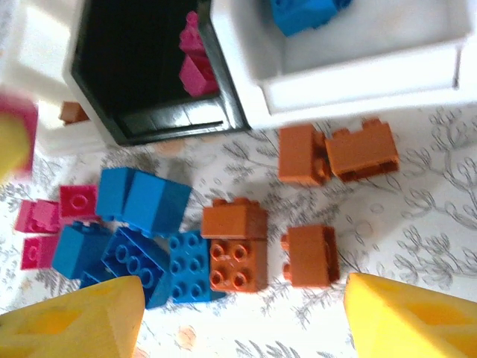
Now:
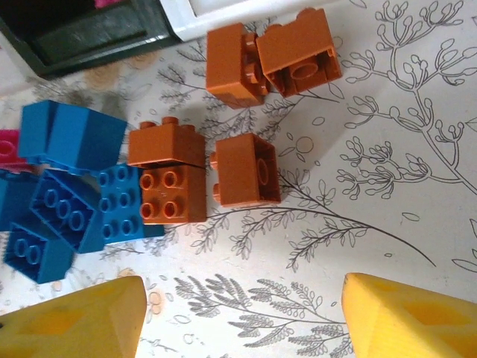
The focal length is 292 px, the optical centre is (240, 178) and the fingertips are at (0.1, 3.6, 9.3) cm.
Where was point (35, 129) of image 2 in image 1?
[113, 192]
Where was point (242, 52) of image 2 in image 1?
[312, 150]
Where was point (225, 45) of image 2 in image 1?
[297, 142]
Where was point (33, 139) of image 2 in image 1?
[111, 201]
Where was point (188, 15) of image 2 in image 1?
[264, 113]
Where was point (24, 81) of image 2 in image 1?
[104, 147]
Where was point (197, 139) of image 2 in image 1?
[262, 214]
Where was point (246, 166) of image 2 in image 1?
[317, 254]
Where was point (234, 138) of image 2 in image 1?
[305, 227]
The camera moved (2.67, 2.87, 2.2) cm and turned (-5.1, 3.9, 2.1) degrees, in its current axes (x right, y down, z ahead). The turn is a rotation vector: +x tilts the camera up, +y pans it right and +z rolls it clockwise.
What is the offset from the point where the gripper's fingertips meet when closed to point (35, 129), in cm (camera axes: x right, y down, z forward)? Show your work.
In image 1: (113, 192)
Lens distortion: small
With the camera's turn undone = (113, 192) rotated by (5.1, -3.9, -2.1) degrees = (89, 171)
Disparity in x = 89 - 35 = 54 px
Pixels from centre = 89 - 240 = -151 px
Depth = (focal length * move right - pixels from centre * move ahead) / disparity = (292 * 2.67 - (-151) * 2.2) / 54 = (779.64 - (-332.2)) / 54 = 1111.84 / 54 = 20.6 cm
Right of the camera ~ -14.7 cm
Down from the camera ~ -3.5 cm
From the fingertips = (right, down, depth) - fingertips = (-14.7, -3.5, 20.6) - (0.1, 3.6, 9.3) = (-14.8, -7.1, 11.3) cm
Between the fingers? no
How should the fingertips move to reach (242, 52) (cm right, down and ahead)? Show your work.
In image 1: (312, 150)
Lens distortion: small
With the camera's turn undone = (312, 150) rotated by (5.1, -3.9, -2.1) degrees = (290, 122)
Disparity in y = 122 - 52 = 70 px
Pixels from centre = 122 - 178 = -56 px
Depth = (focal length * move down - pixels from centre * move ahead) / disparity = (292 * 2.87 - (-56) * 2.2) / 70 = (838.04 - (-123.2)) / 70 = 961.24 / 70 = 13.7 cm
Right of the camera = (x - centre x) * depth / focal length = (242 - 240) * 13.7 / 292 = 0.1 cm
Down from the camera = (y - centre y) * depth / focal length = (52 - 178) * 13.7 / 292 = -5.9 cm
From the fingertips = (right, down, depth) - fingertips = (0.1, -5.9, 13.7) - (0.1, 3.6, 9.3) = (0.0, -9.5, 4.4) cm
Between the fingers? no
